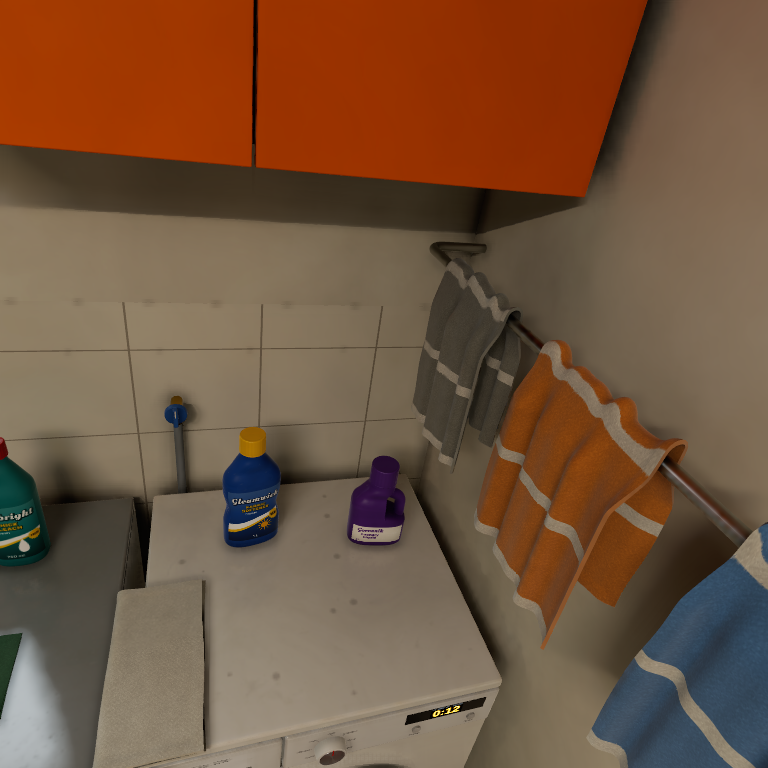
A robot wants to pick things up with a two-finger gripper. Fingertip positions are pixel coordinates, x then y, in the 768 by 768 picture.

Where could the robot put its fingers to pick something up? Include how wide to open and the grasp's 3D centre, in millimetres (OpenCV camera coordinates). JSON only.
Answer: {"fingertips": [[361, 475], [405, 482]], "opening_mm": 89, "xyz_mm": [-1, 193, 1094]}

